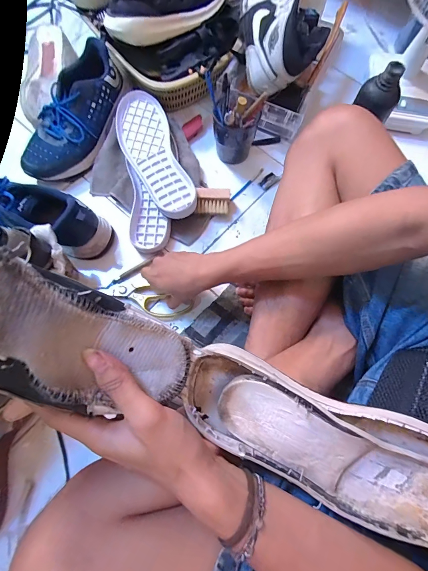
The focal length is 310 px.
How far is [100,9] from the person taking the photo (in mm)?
614

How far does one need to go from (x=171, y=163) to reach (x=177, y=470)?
513 mm

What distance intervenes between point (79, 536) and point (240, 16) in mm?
787

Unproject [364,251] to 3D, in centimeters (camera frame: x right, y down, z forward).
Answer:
(15.8, -3.6, 32.9)

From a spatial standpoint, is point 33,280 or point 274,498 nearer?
point 33,280

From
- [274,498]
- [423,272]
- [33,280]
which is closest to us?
[33,280]

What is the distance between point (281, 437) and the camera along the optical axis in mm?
278

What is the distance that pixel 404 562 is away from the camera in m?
0.262

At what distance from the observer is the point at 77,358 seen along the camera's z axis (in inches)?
8.16

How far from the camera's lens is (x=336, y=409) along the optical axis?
0.267m

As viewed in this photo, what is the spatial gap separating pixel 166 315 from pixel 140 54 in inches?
19.43

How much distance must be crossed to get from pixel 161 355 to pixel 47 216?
1.353 feet

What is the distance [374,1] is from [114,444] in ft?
3.692

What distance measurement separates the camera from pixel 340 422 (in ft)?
0.874

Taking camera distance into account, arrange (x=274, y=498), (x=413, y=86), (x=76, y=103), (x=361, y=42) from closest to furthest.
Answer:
(x=274, y=498)
(x=76, y=103)
(x=413, y=86)
(x=361, y=42)

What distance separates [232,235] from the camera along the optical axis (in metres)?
0.601

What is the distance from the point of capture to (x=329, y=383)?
1.288ft

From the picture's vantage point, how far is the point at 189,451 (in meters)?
0.223

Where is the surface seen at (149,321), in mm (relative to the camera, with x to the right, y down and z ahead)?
(-50, 28, 241)

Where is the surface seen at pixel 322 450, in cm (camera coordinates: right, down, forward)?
(9.6, 14.7, 27.8)

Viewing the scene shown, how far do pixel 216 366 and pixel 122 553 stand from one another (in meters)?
0.155

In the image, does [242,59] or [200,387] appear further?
[242,59]

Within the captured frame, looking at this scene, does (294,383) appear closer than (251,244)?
Yes
